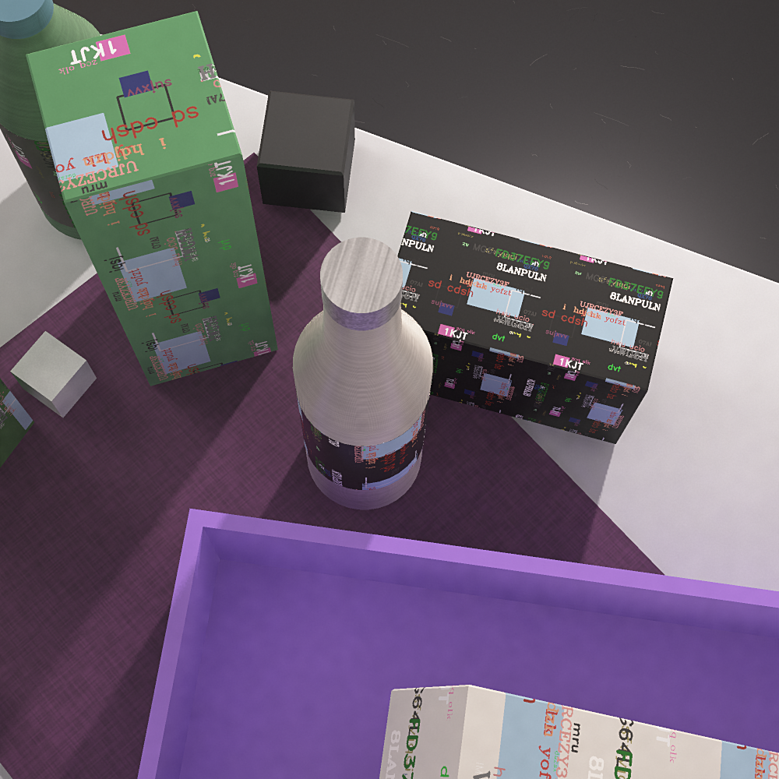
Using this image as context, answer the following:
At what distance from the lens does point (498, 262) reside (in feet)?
2.12

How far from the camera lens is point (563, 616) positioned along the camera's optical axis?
26.61 inches

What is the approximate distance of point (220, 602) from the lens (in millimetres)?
676

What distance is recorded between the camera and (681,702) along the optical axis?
663 mm

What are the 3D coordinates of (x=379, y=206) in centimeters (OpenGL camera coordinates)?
(-0.5, 10.3, -75.5)

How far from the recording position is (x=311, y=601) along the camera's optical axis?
2.220 feet

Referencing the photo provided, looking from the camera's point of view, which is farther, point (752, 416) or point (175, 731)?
point (752, 416)

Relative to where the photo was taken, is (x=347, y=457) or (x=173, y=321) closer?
(x=347, y=457)

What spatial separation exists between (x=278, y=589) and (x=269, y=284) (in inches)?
6.63

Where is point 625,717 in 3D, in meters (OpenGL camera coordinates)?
(0.116, -0.161, -0.660)

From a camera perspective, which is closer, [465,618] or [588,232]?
[465,618]

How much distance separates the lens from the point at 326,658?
26.28 inches

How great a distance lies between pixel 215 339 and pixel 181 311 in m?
0.05

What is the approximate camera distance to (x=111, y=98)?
1.733 ft

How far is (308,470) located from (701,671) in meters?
0.22

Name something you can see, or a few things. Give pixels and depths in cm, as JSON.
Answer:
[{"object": "cube", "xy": [54, 374], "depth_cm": 68.8}, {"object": "bottle", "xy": [363, 379], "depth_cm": 53.9}]

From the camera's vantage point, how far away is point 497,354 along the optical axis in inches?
25.04

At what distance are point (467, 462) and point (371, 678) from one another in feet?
0.40
